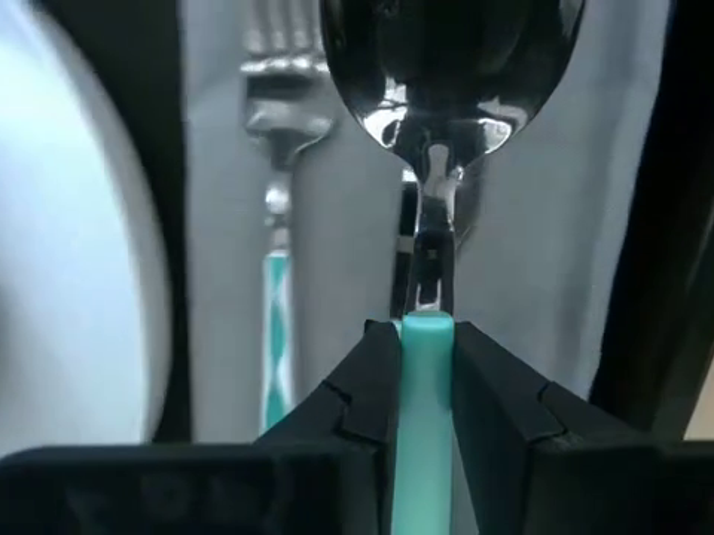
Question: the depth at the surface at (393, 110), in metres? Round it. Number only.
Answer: 0.10

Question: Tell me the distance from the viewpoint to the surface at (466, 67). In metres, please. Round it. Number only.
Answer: 0.10

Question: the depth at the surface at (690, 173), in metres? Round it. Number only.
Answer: 0.10

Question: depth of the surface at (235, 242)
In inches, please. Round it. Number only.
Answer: 6

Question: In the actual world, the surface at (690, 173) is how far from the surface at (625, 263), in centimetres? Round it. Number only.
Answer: 2

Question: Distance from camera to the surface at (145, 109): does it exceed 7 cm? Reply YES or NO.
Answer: YES

